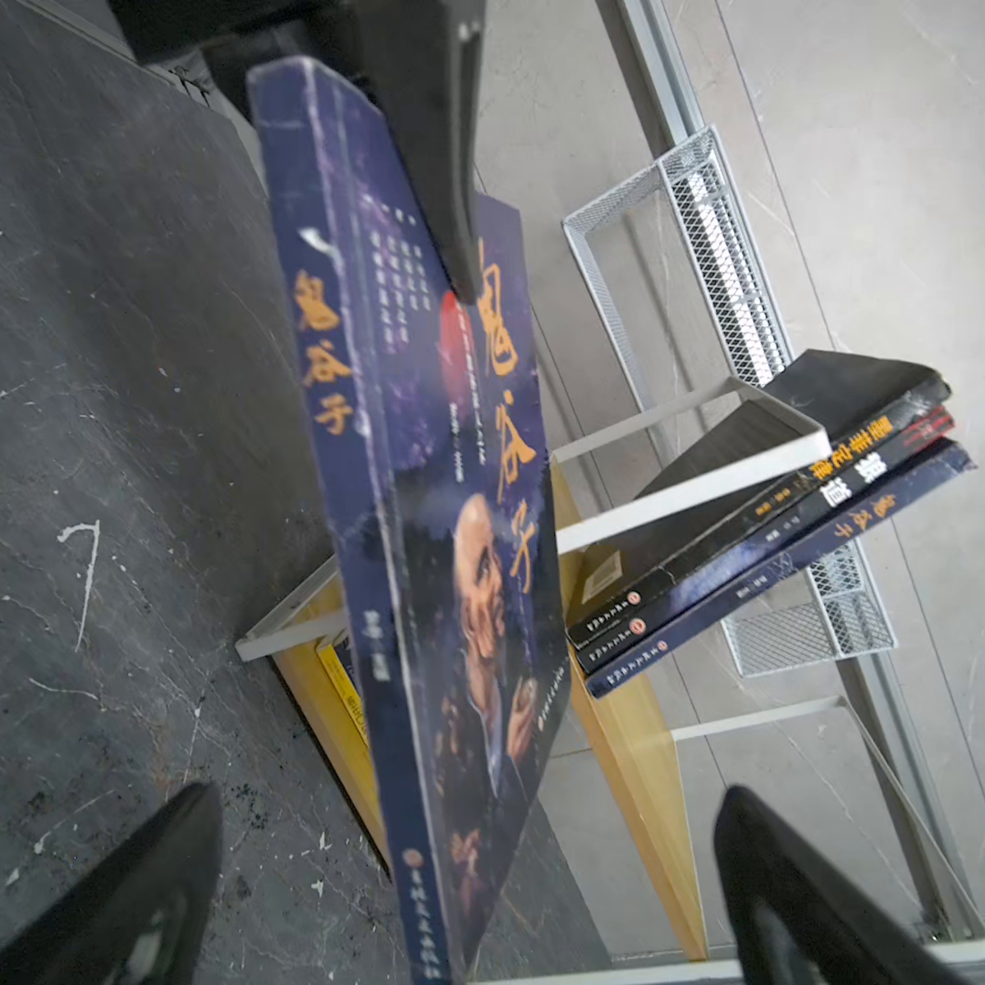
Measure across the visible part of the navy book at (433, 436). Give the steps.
Actual size ≈ 20.7 cm
Edges: (376, 108), (509, 866)
Size in pixels = √((509 − 376)² + (866 − 108)²) = 770 px
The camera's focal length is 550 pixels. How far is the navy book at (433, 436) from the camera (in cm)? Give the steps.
Depth = focal length × actual size / size in pixels = 550 × 20.7 / 770 = 14.8 cm
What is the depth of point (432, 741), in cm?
13.7
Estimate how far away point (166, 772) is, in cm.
29.8
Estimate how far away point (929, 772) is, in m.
0.600
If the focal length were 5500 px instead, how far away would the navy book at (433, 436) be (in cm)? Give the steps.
Depth = focal length × actual size / size in pixels = 5500 × 20.7 / 770 = 147.9 cm
